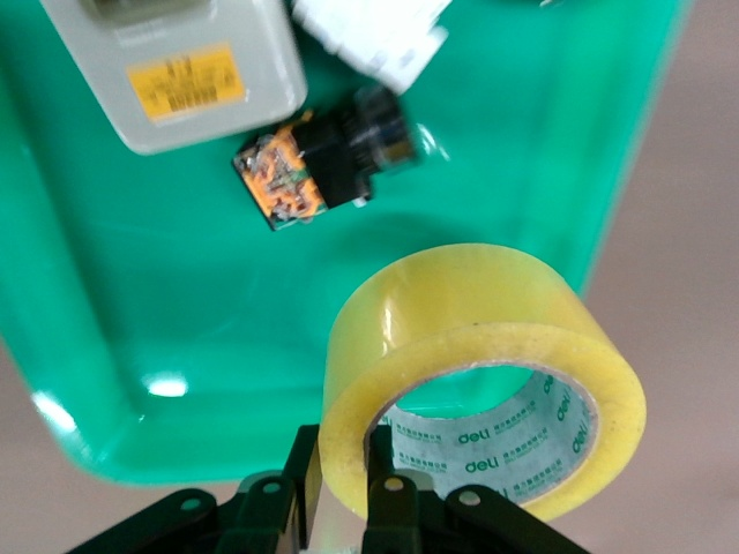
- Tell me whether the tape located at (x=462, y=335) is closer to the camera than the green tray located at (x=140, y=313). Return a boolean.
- True
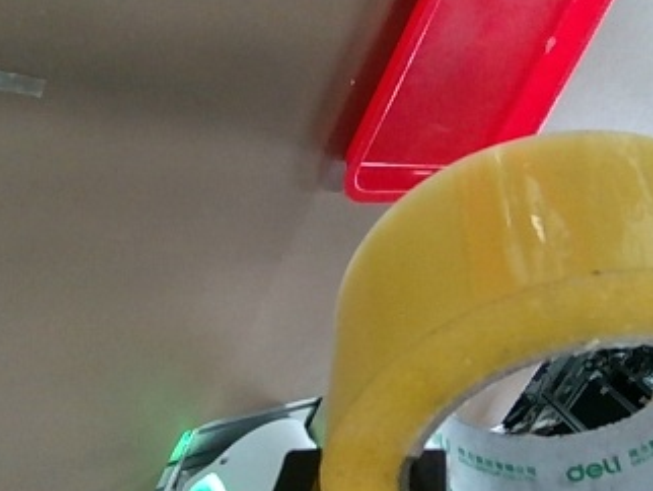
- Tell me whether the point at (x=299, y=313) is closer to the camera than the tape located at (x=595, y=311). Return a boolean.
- False
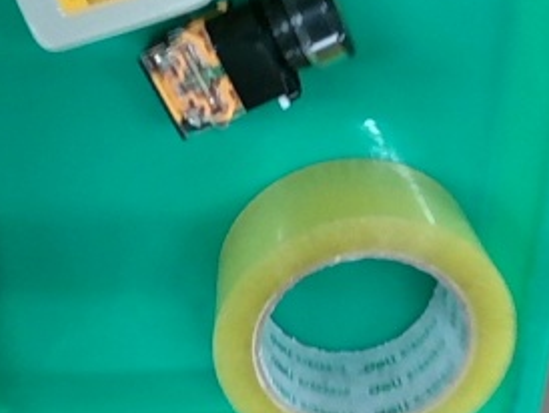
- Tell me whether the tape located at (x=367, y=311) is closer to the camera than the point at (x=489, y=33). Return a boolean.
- False
